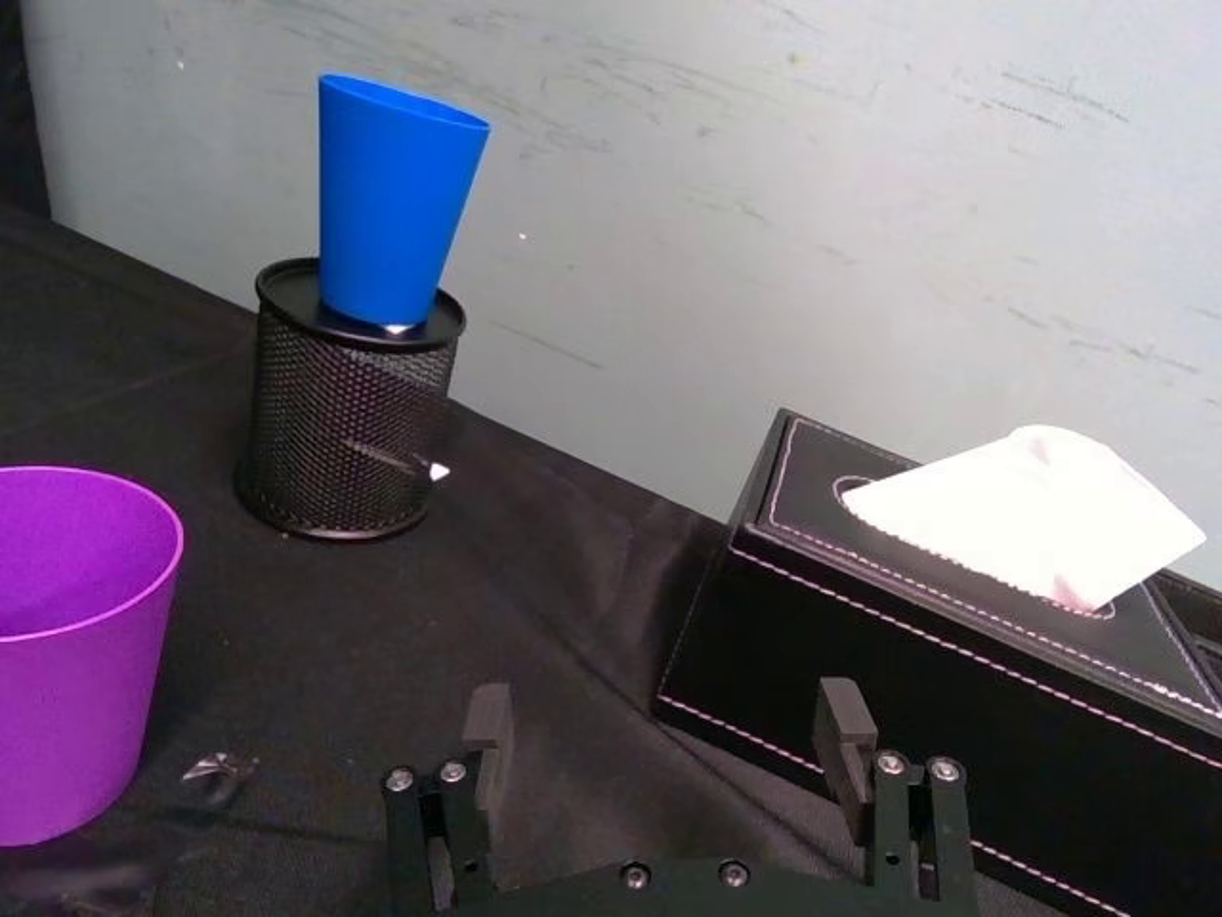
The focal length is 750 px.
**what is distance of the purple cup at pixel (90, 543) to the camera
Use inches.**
Approximately 7.9 inches.

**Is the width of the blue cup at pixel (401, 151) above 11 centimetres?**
No

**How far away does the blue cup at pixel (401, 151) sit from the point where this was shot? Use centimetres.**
About 26.0 centimetres from the camera.

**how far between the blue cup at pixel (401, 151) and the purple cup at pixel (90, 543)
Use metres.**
0.158 metres or so.

